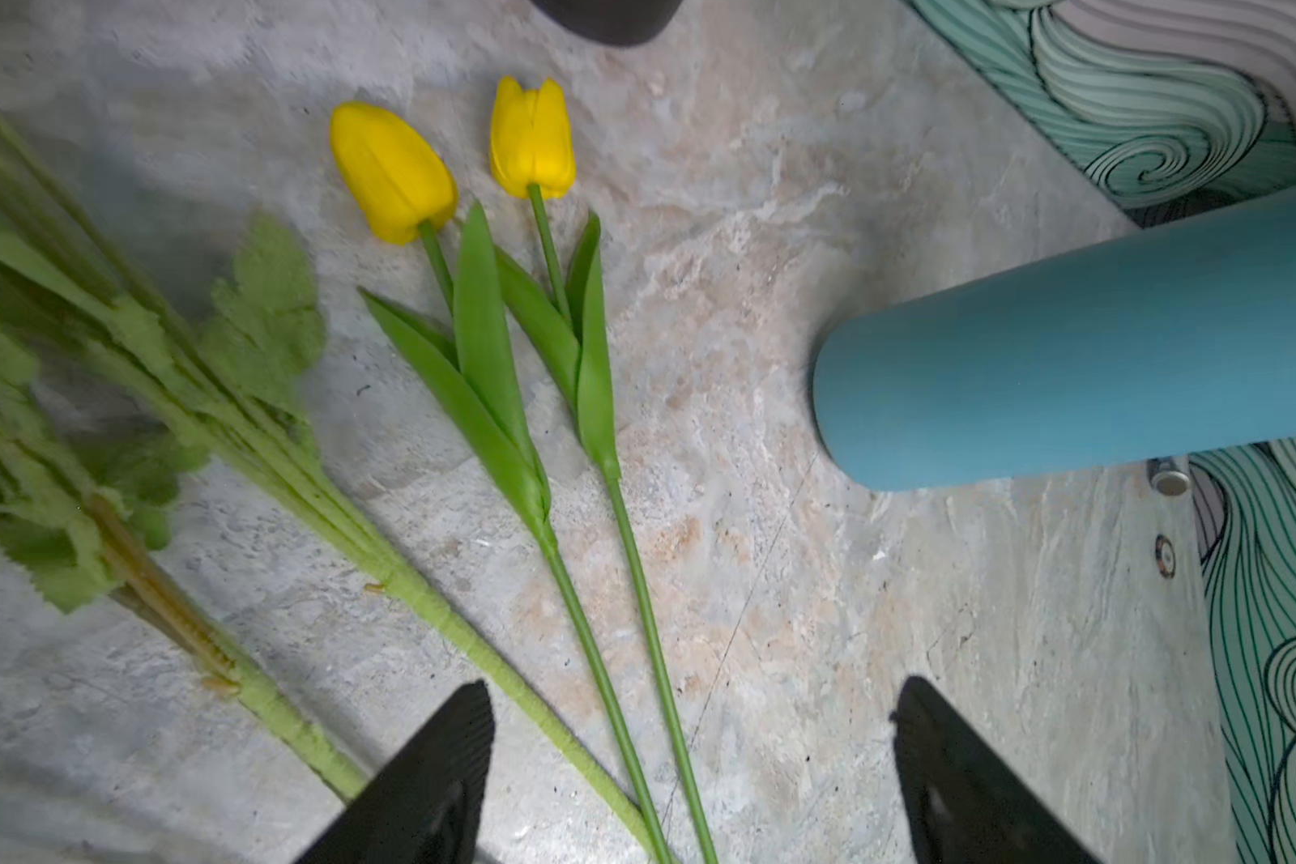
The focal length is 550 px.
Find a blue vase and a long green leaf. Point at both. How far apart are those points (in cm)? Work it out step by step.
Blue vase: at (1035, 369), depth: about 22.4 cm
Long green leaf: at (511, 470), depth: about 21.1 cm
Offset across the image: about 21.4 cm
Depth offset = 22.4 - 21.1 = 1.3 cm
Straight-line distance = sqrt(offset across the image^2 + depth offset^2) = sqrt(21.4^2 + 1.3^2) = 21.4 cm
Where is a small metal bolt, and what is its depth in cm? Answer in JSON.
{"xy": [1170, 481], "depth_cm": 56.3}
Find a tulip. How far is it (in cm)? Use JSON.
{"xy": [533, 137], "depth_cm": 22.5}
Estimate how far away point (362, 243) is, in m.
0.212
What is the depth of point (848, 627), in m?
0.311
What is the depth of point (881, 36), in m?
0.434
